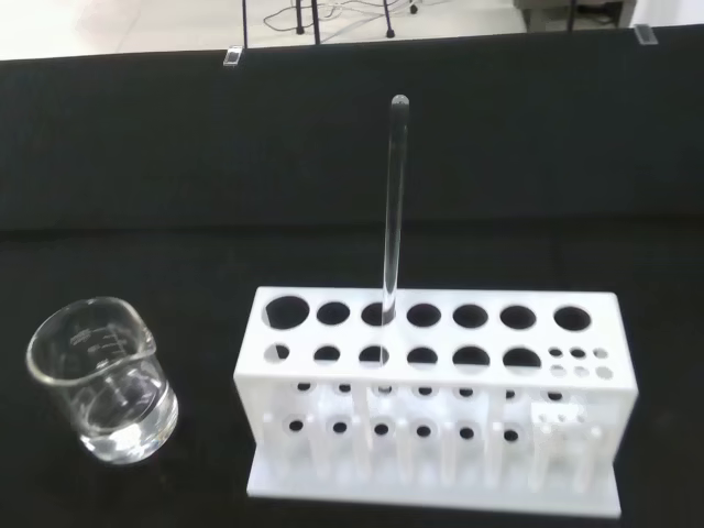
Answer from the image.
What depth does the camera see the rack seen at (440,374) at?
Answer: The camera depth at the rack seen at (440,374) is 38.2 cm.
Say the depth of the rod seen at (393,209).
Answer: The estimated depth of the rod seen at (393,209) from the camera is 34.4 cm.
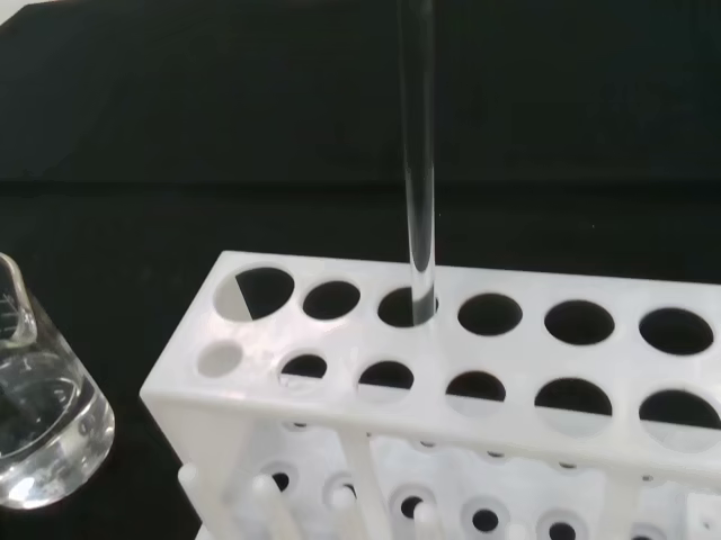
What depth does the camera see point (36,230) at?
Answer: The camera depth at point (36,230) is 46.6 cm.
Say the depth of point (55,171).
Answer: The estimated depth of point (55,171) from the camera is 51.8 cm.
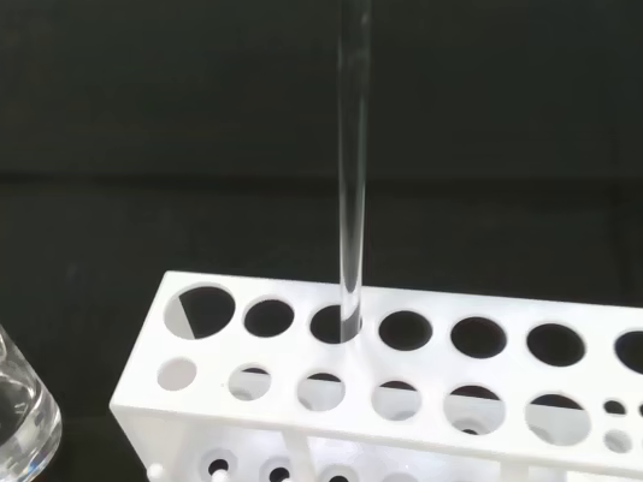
What depth does the camera see point (307,326) at?
Answer: The camera depth at point (307,326) is 30.2 cm.
Say the depth of point (459,384).
Answer: The estimated depth of point (459,384) from the camera is 27.6 cm.
